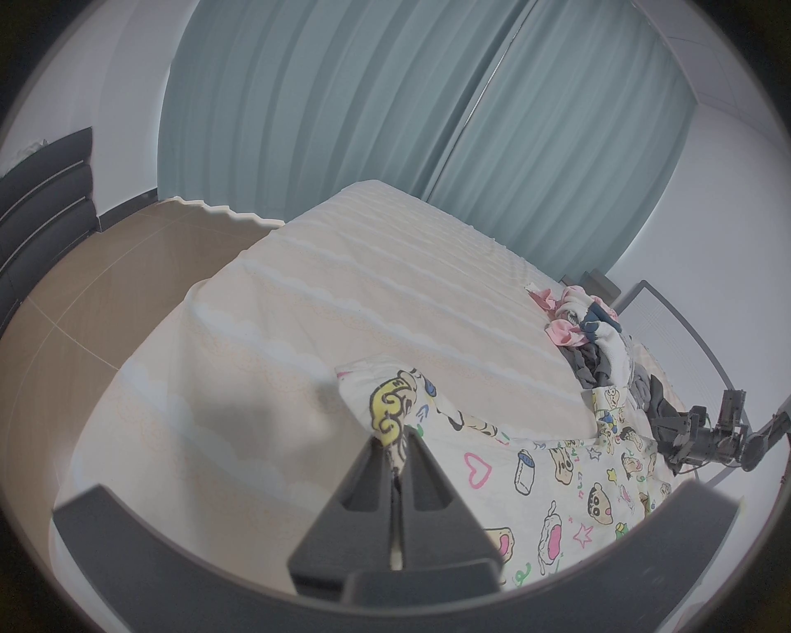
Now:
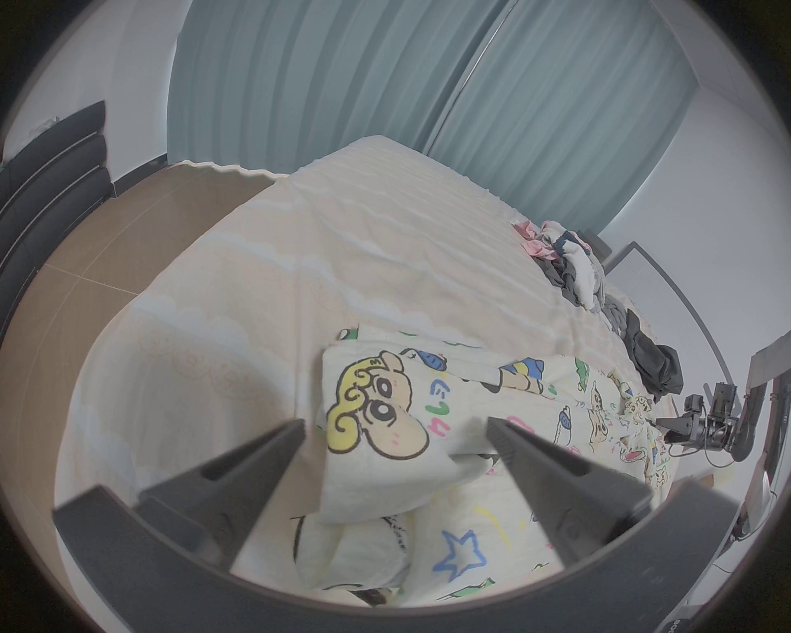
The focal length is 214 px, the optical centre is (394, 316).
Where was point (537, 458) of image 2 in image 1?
on the gripper
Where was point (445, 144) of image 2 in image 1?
[447, 188]
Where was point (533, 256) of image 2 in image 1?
[560, 346]
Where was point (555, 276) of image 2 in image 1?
[586, 375]
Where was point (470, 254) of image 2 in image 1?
[490, 416]
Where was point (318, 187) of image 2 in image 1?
[237, 319]
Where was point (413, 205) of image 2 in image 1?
[404, 319]
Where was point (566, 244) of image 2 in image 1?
[599, 327]
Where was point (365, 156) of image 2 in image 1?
[346, 217]
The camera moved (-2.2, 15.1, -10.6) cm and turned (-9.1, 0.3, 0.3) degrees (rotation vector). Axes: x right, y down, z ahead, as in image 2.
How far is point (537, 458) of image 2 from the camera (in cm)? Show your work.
Match in image 1: it moves with the camera, so can't triangulate
Depth by eye ≈ 5.5 cm
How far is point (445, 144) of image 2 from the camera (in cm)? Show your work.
Match in image 1: (447, 188)
Lens distortion: too large to triangulate
Depth by eye ≈ 97.4 cm
